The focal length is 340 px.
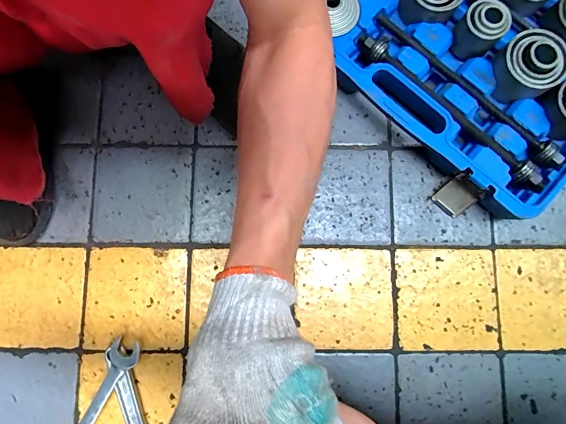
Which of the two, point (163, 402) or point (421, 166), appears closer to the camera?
point (163, 402)

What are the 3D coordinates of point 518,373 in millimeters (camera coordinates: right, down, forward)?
(343, 235, 509)

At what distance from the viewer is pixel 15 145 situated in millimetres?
387

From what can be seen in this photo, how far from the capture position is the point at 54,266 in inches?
20.43

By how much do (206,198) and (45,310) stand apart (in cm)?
29.4

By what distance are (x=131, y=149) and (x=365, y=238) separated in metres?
0.396

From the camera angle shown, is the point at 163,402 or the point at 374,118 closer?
the point at 163,402

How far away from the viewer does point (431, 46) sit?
0.543 m

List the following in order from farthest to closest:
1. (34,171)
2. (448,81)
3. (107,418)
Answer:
1. (448,81)
2. (107,418)
3. (34,171)

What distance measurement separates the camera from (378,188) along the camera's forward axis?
1.800 feet

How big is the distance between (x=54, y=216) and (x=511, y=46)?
2.449 ft

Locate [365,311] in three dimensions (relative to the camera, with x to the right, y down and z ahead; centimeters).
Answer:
(12.3, 15.0, 51.9)

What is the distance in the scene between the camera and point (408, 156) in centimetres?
56.1

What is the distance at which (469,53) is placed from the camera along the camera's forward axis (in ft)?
1.776

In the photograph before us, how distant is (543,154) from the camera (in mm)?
526

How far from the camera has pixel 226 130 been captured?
55.3 cm

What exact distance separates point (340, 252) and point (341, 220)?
0.051m

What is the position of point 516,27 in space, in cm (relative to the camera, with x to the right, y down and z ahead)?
(35.1, -27.9, 52.5)

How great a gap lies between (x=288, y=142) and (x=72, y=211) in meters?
0.424

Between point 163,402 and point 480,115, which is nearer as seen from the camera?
point 163,402

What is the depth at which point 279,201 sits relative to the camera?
0.260 metres

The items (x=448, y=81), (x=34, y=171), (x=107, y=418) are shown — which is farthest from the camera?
(x=448, y=81)
